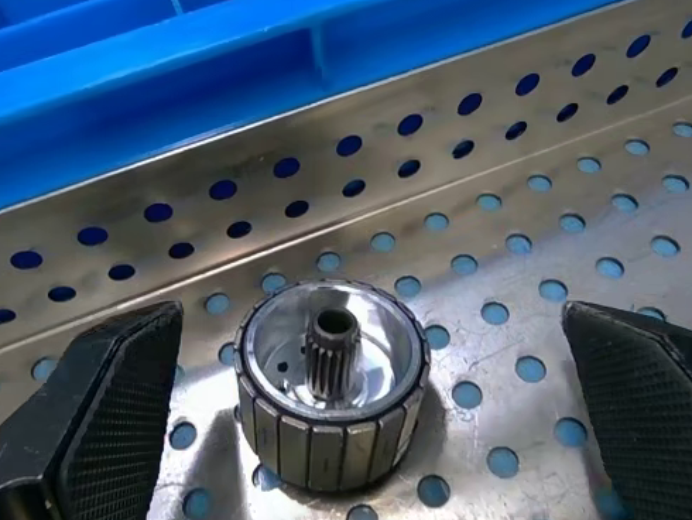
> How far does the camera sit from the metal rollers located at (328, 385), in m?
~0.094 meters
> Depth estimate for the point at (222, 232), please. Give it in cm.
~12.9 centimeters
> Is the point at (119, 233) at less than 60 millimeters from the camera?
no
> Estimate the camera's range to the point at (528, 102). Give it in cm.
~13.7 centimeters
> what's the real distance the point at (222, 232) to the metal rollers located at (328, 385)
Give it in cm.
~5.2 centimeters
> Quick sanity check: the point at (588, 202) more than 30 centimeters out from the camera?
no
